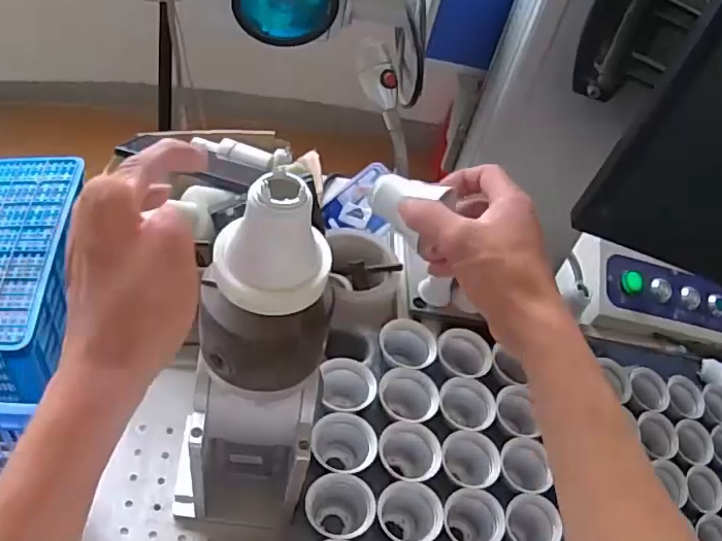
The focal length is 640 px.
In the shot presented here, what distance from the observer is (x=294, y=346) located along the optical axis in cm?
35.4

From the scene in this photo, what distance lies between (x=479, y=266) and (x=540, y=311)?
0.146 feet

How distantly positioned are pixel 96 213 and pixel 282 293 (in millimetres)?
110

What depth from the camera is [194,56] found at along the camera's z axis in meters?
1.654

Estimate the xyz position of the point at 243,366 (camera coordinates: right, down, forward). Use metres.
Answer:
(-0.068, 0.055, 0.360)

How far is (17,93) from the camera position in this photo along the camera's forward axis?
86.01 inches

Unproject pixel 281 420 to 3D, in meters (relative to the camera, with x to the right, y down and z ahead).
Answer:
(-0.052, 0.097, 0.402)

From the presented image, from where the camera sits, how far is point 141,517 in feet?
1.561

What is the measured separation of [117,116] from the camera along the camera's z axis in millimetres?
2231

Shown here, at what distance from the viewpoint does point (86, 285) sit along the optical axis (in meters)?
0.240

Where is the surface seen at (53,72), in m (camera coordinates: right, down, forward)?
(-1.123, -0.811, 2.129)

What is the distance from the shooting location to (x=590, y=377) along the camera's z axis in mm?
335

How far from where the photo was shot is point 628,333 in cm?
75.6

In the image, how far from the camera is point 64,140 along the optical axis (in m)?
2.302
